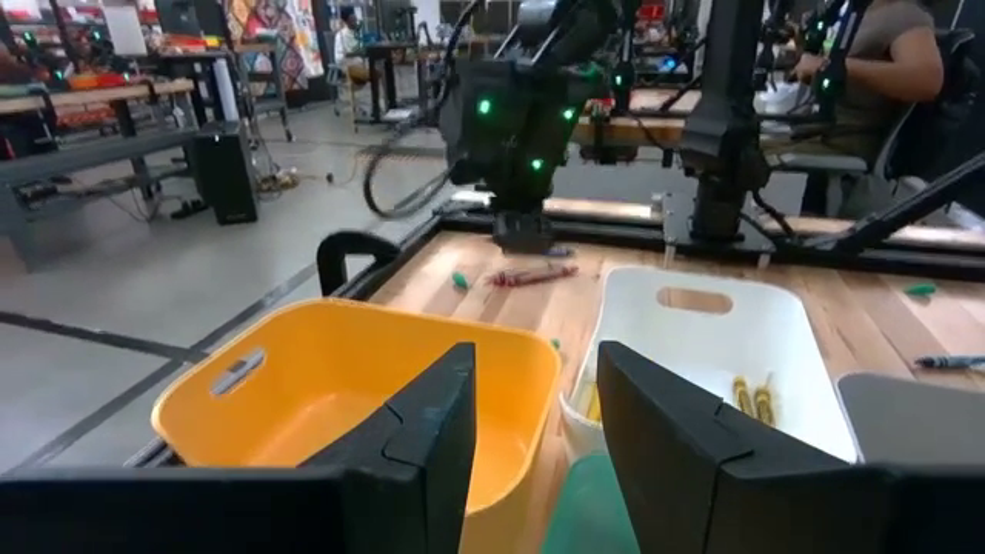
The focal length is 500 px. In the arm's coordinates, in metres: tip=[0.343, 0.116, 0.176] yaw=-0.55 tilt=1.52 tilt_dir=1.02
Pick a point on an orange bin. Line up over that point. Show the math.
Orange bin: at (296, 382)
Spot straight below the gripper: below the picture
Gap right in the picture ≈ -0.159 m
Gap up in the picture ≈ 0.210 m
Picture right, in the arm's axes = (cos(yaw), sin(yaw)) = (cos(-0.55), sin(-0.55)) = (0.853, -0.523)
Picture up, in the arm's axes = (-sin(yaw), cos(yaw)) = (0.523, 0.853)
Move = gap right * picture right + gap up * picture up = -0.159 * (0.853, -0.523) + 0.210 * (0.523, 0.853) = (-0.026, 0.262) m
Goal = tip + move = (0.343, 0.116) + (-0.026, 0.262) = (0.317, 0.378) m
Length of the move = sqrt((-0.026)^2 + 0.262^2) = 0.263 m
Lined up already (within 0.02 m)? 0.263 >= 0.02, so no
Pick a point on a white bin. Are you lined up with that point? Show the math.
White bin: at (754, 343)
Spot straight below the gripper: below the picture
Gap right in the picture ≈ 0.188 m
Gap up in the picture ≈ 0.242 m
Picture right, in the arm's axes = (cos(yaw), sin(yaw)) = (cos(-0.55), sin(-0.55)) = (0.853, -0.523)
Picture up, in the arm's axes = (-sin(yaw), cos(yaw)) = (0.523, 0.853)
Move = gap right * picture right + gap up * picture up = 0.188 * (0.853, -0.523) + 0.242 * (0.523, 0.853) = (0.287, 0.108) m
Goal = tip + move = (0.343, 0.116) + (0.287, 0.108) = (0.630, 0.224) m
Length of the move = sqrt(0.287^2 + 0.108^2) = 0.307 m
Lined up (within 0.02 m)? 0.307 >= 0.02, so no
